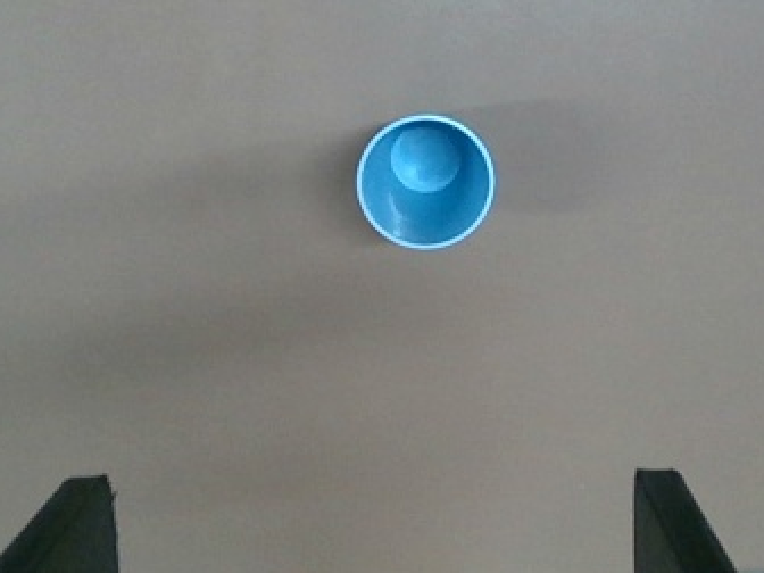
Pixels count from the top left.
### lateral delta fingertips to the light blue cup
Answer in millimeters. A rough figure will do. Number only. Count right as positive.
9

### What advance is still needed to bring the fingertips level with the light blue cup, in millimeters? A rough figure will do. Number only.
443

